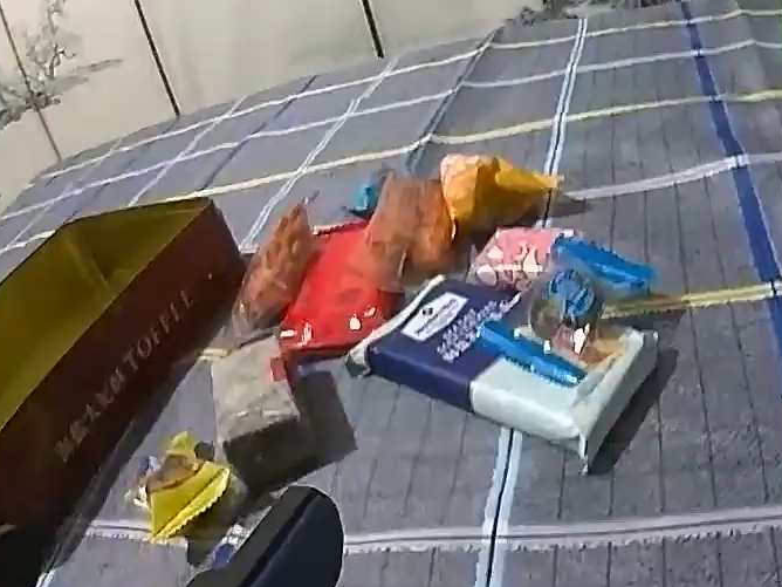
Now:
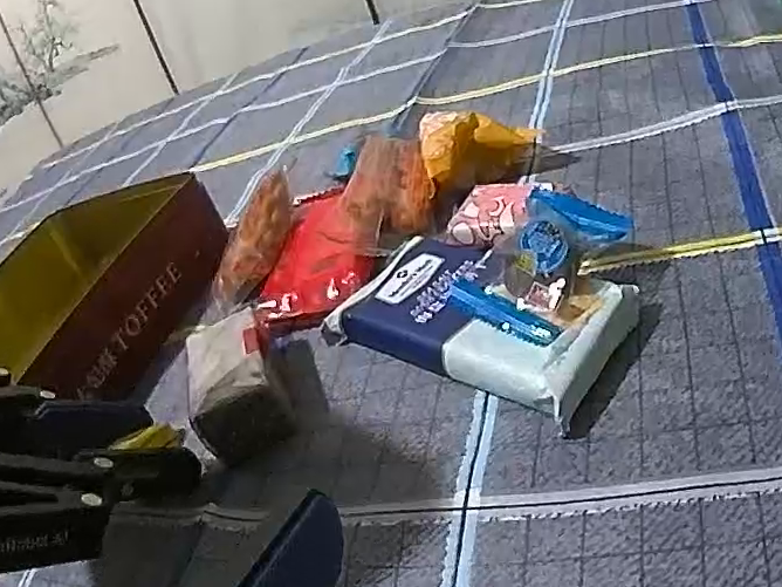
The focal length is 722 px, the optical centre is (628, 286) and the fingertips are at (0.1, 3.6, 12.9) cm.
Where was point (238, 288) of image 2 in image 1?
[260, 316]
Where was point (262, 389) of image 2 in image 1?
[292, 418]
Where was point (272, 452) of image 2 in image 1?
[298, 479]
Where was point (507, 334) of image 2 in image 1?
[534, 374]
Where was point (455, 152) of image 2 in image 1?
[477, 195]
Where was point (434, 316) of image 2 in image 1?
[462, 355]
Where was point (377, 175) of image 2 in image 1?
[399, 213]
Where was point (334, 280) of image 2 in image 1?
[357, 313]
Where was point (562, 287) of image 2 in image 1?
[587, 332]
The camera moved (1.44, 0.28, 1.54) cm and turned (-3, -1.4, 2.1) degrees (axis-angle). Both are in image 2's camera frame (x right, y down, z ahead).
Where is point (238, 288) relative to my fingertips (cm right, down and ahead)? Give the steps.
In image 1: (260, 316)
Lens distortion: too large to triangulate
Estimated depth: about 31.5 cm
Right of the camera: about -19.0 cm
Down from the camera: about 0.1 cm
Offset = (right, down, depth) - fingertips = (-19.0, 0.1, 31.5) - (0.1, 3.6, 12.9) = (-19.1, -3.5, 18.6) cm
Between the fingers? no
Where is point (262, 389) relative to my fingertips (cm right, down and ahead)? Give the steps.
In image 1: (292, 418)
Lens distortion: too large to triangulate
Estimated depth: about 23.5 cm
Right of the camera: about -13.2 cm
Down from the camera: about 3.7 cm
Offset = (right, down, depth) - fingertips = (-13.2, 3.7, 23.5) - (0.1, 3.6, 12.9) = (-13.3, 0.1, 10.6) cm
Between the fingers? no
